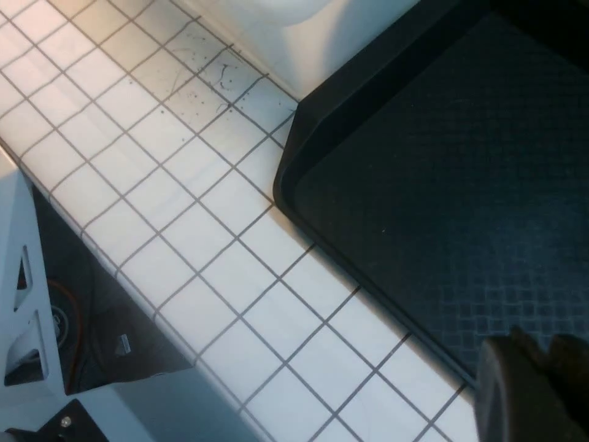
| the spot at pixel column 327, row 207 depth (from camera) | 16.6 inches. |
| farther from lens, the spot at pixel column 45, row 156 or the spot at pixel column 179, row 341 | The spot at pixel column 45, row 156. |
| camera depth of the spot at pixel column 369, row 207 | 16.4 inches. |
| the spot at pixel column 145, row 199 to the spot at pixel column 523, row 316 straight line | 11.7 inches. |
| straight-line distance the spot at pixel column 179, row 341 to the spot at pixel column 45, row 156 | 8.1 inches. |
